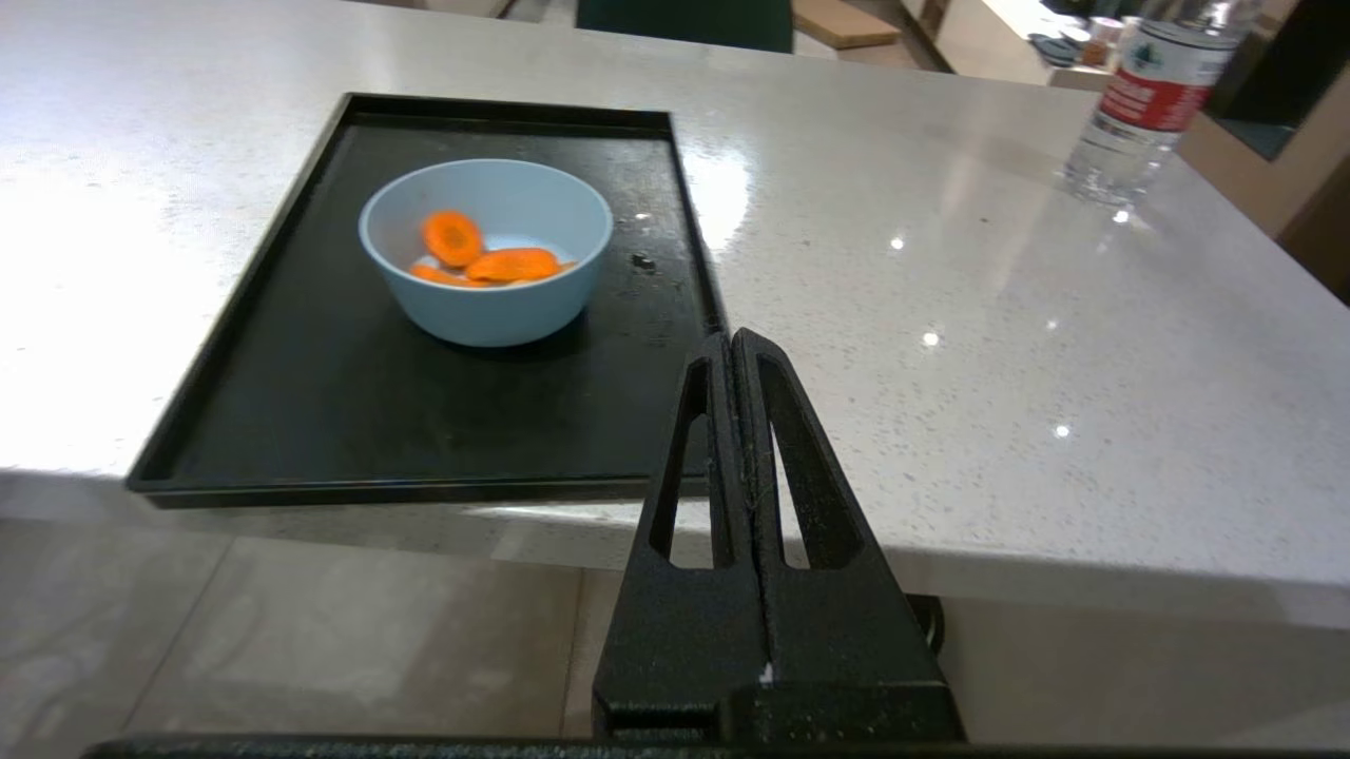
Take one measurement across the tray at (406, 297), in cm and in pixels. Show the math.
True size ≈ 23.8 cm
Edge pixels: (229, 301), (717, 291)
Apparent size = √((717 − 229)² + (301 − 291)²) = 488 px
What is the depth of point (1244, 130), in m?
2.12
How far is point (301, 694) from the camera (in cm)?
101.2
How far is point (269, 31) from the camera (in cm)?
55.6
